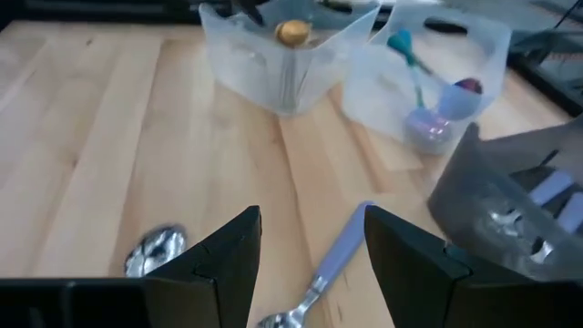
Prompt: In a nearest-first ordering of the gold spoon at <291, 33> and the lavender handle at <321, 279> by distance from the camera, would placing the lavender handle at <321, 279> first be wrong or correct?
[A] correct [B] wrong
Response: A

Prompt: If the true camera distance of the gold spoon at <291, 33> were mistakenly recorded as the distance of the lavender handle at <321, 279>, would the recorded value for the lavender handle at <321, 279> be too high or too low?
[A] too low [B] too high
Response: B

